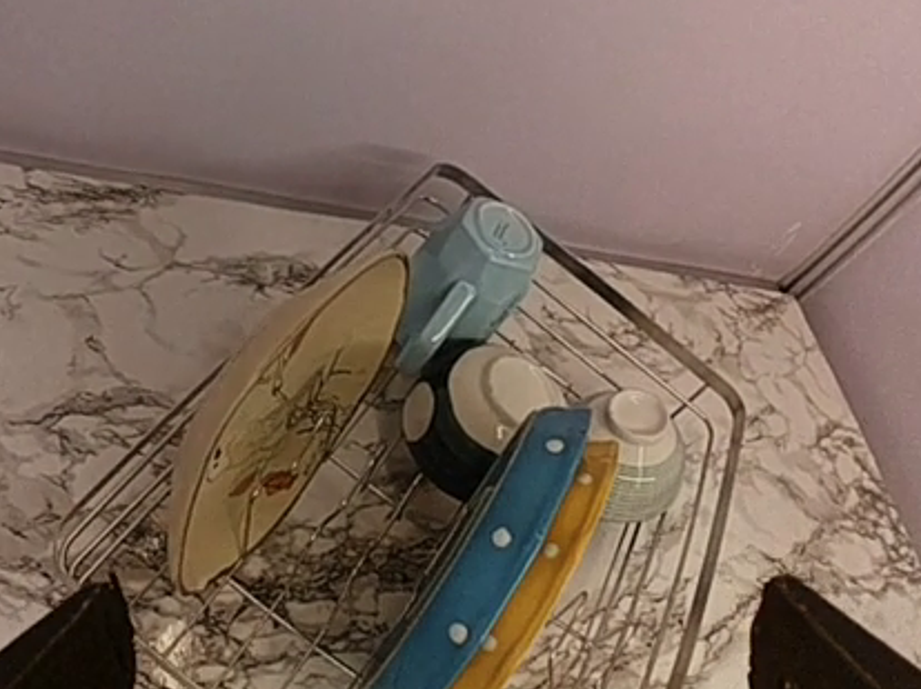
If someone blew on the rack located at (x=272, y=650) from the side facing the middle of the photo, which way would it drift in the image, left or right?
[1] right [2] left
[2]

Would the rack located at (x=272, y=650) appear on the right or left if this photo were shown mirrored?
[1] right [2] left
[1]

